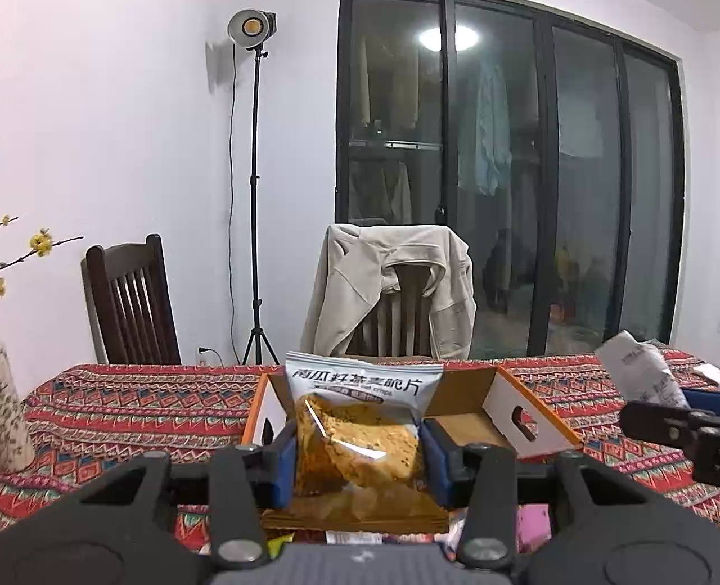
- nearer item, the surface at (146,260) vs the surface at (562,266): The surface at (146,260)
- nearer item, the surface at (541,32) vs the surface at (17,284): The surface at (17,284)
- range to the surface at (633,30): 1.9 m
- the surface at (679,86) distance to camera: 2.0 m
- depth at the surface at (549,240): 2.2 m
